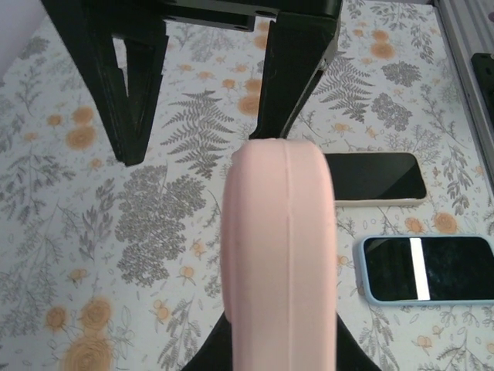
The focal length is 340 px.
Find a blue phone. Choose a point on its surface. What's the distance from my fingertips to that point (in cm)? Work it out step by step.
Where the fingertips would meet: at (279, 305), depth: about 9.5 cm
Blue phone: at (417, 270), depth: about 36.0 cm
Ahead = object depth - fingertip depth = 36.0 - 9.5 = 26.5 cm
Right of the fingertips: about 15.5 cm
Down from the fingertips: about 5.8 cm
Straight-line distance = sqrt(ahead^2 + right^2 + down^2) = sqrt(26.5^2 + 15.5^2 + 5.8^2) = 31.2 cm
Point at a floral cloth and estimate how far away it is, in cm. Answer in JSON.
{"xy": [84, 289], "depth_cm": 34.9}
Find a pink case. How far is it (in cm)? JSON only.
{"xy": [279, 247], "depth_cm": 6.2}
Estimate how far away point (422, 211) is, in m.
0.409
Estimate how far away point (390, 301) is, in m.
0.343
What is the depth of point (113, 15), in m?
0.141
